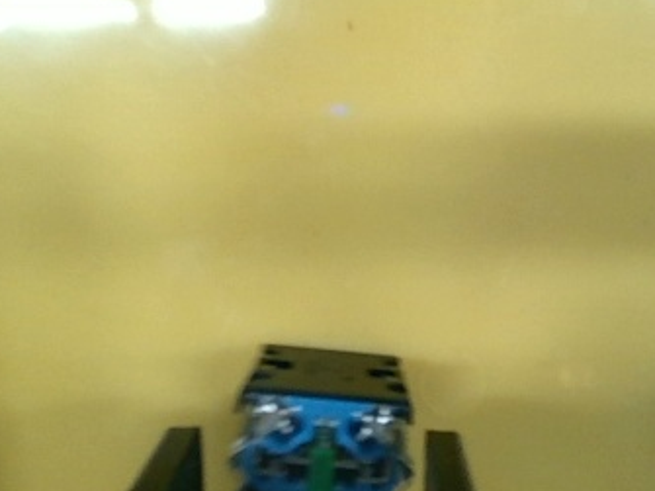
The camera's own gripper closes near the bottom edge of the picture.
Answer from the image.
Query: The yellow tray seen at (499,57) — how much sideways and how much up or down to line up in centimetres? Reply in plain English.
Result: You'd go 4.1 cm right and 9.0 cm up.
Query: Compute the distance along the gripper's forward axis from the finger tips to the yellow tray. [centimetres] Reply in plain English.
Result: About 1.6 cm.
